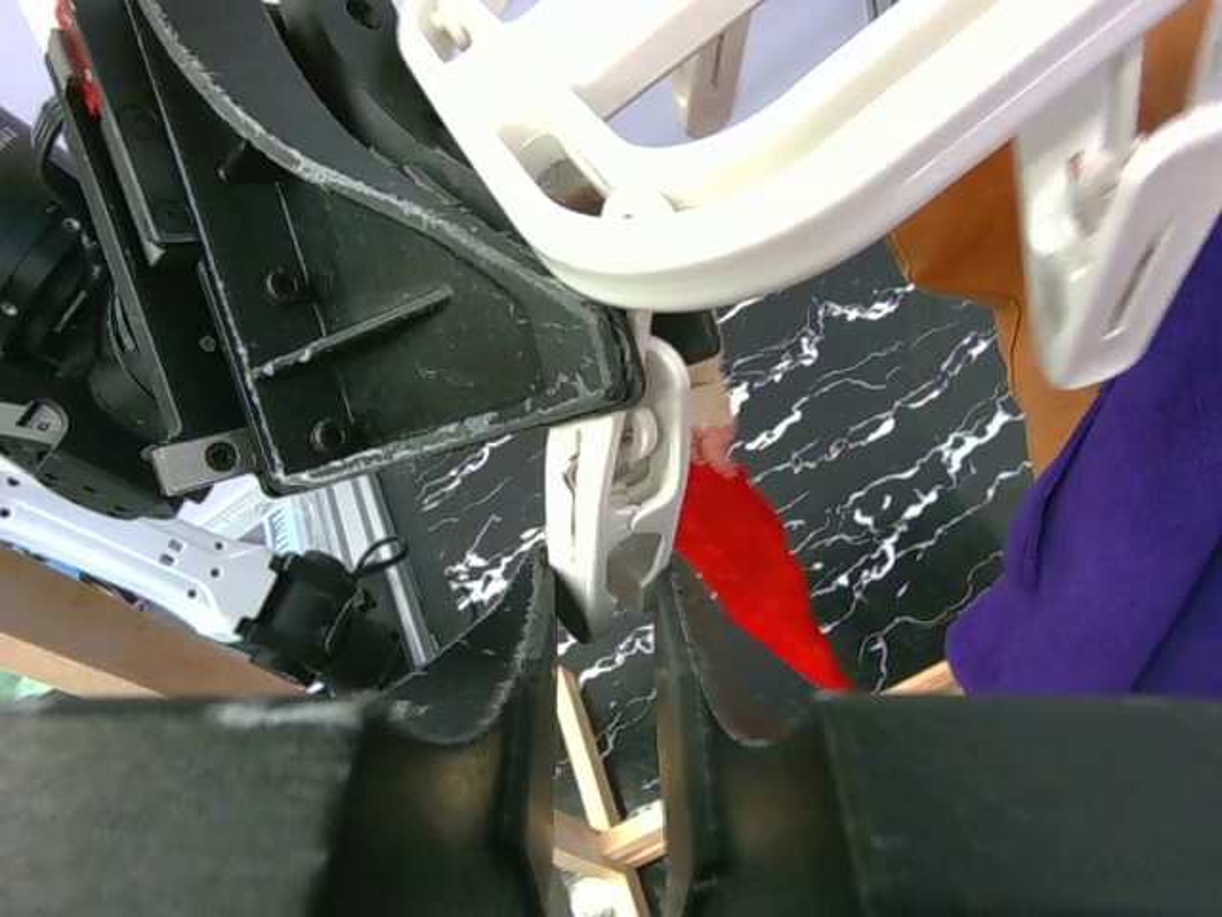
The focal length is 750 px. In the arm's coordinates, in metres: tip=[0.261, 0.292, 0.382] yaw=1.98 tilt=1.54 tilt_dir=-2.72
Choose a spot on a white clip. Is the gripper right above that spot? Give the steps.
White clip: pixel (617, 467)
Spot straight below the gripper: (609, 564)
Error right in the image ~ 0.017 m
Error up in the image ~ -0.006 m (measured in the arm's xy plane; from this camera angle, the point appears above the landing spot)
Image right, in the arm's axes = (cos(yaw), sin(yaw)) = (cos(1.98), sin(1.98)) = (-0.398, 0.917)
Image up, in the arm's axes = (-sin(yaw), cos(yaw)) = (-0.917, -0.398)
Move = error right * image right + error up * image up = 0.017 * (-0.398, 0.917) + (-0.006) * (-0.917, -0.398) = (-0.001, 0.018) m
New position = tip + move = (0.261, 0.292) + (-0.001, 0.018) = (0.260, 0.310) m
Length of the move = sqrt((-0.001)**2 + 0.018**2) = 0.018 m
Lined up (within 0.02 m)? 0.018 < 0.02, so yes
